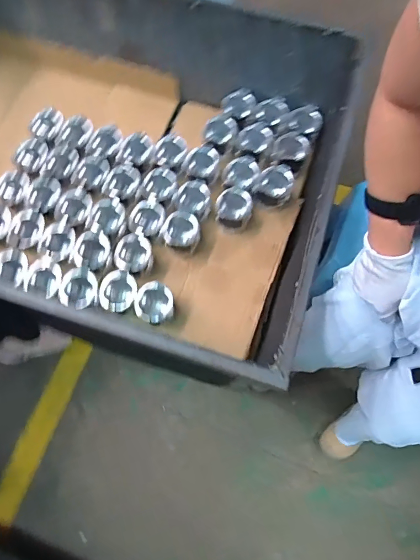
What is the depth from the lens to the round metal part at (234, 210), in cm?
92.8
